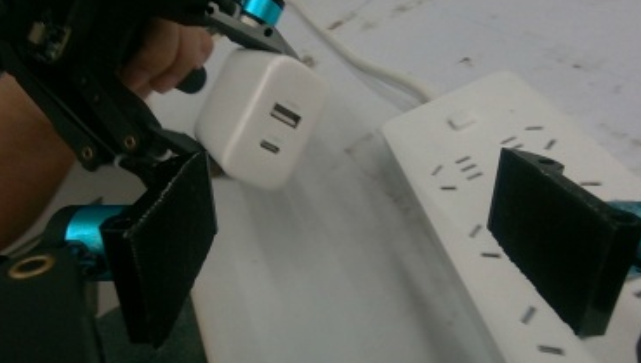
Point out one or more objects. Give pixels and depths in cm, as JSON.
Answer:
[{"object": "power strip", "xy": [457, 202], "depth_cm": 18.5}, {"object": "charger", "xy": [259, 127], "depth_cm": 13.3}]

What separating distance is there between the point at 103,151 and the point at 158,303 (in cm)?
11.1

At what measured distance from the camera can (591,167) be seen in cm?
17.0

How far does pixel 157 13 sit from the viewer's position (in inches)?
6.63

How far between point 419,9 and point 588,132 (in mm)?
213

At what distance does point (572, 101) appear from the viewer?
234 mm

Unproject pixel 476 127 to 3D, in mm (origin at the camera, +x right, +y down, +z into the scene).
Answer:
(87, -30, 210)

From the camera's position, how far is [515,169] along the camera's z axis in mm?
100

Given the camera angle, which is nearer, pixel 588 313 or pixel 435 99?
pixel 588 313

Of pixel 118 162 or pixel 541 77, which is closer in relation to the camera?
pixel 118 162

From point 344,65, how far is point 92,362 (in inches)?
13.31

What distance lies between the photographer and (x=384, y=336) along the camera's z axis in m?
0.186

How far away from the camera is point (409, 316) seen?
18.8 centimetres

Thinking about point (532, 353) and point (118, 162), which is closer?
point (532, 353)

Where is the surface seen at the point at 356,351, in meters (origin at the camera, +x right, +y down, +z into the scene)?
(0.018, 0.085, 0.186)

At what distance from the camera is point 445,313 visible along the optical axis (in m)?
0.182

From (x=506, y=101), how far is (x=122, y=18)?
0.202 metres

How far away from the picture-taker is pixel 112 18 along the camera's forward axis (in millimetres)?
173
